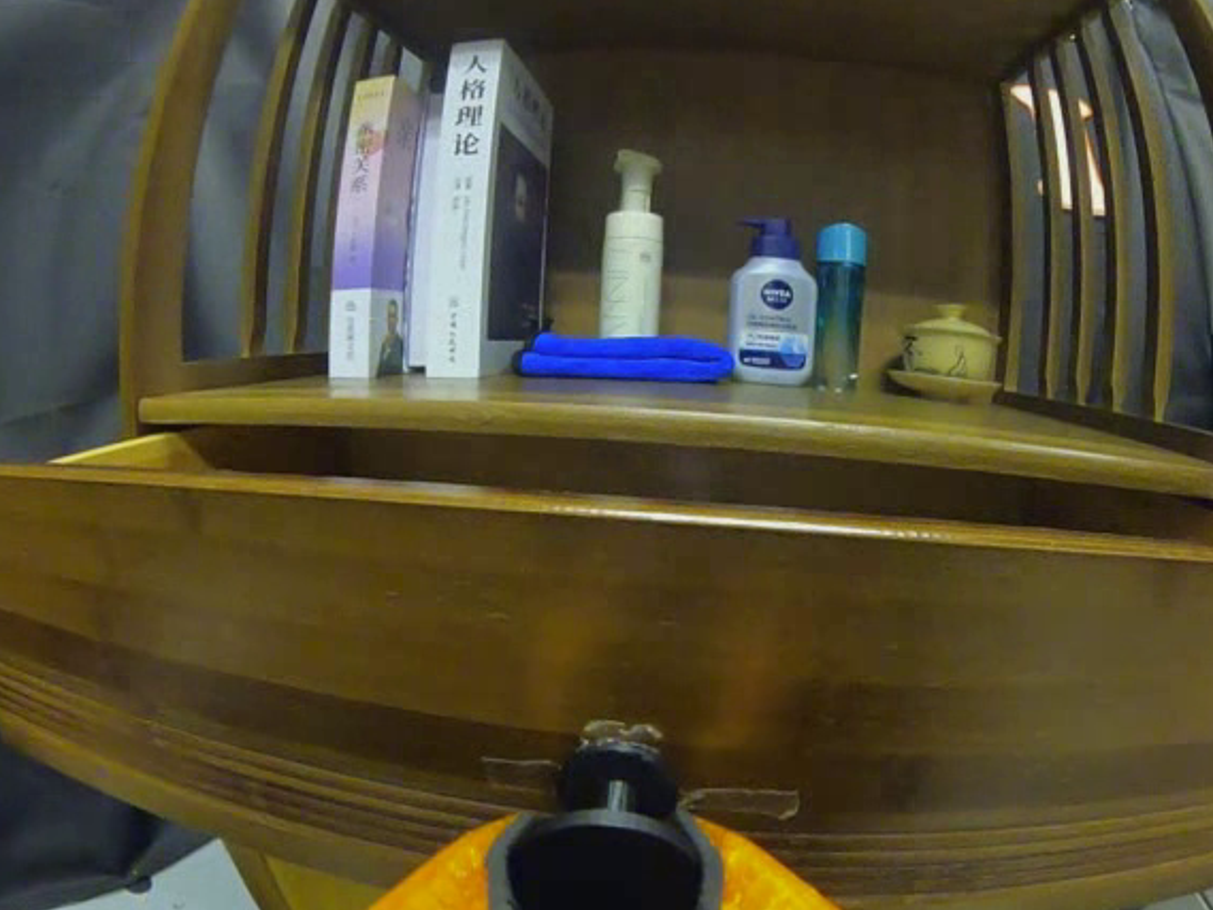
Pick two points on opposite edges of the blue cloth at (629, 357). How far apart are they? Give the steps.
Real size: about 12.8 cm
Edge pixels: (523, 354), (730, 361)
Apparent size = sqrt((730 - 523)^2 + (361 - 354)^2) = 207 px
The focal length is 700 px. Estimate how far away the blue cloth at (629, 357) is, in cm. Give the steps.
Distance = focal length * real size / apparent size = 700 * 12.8 / 207 = 43.3 cm
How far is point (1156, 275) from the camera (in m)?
0.278
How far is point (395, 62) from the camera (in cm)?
41.8
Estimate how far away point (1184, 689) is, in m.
0.134
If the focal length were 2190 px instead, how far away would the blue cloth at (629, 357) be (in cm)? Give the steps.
Distance = focal length * real size / apparent size = 2190 * 12.8 / 207 = 135.4 cm
